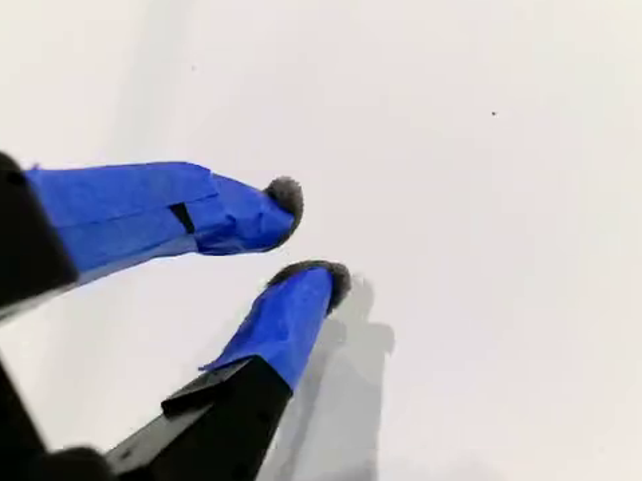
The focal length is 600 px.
Prompt: Roughly how far is the spot at pixel [508, 332] from the spot at pixel [451, 304] in the actual scene?
Response: 0.015 metres

Prompt: What depth would a depth sensor at the camera report for the spot at pixel [119, 374]?
Response: 0.180 metres

Prompt: The spot at pixel [284, 35] or the spot at pixel [508, 332], which one's closer?
Response: the spot at pixel [508, 332]

Prompt: Can you tell how far the spot at pixel [205, 156] is from the camera?
Response: 0.176 metres

Prompt: Camera-to-spot at pixel [182, 365] range?
Response: 0.173 metres

Prompt: Which is farther away in this picture, the spot at pixel [56, 345] or the spot at pixel [451, 304]?
Response: the spot at pixel [56, 345]

Prompt: Estimate how far the spot at pixel [119, 374] lies from the spot at pixel [205, 156] in the physical scene.
Response: 0.067 metres

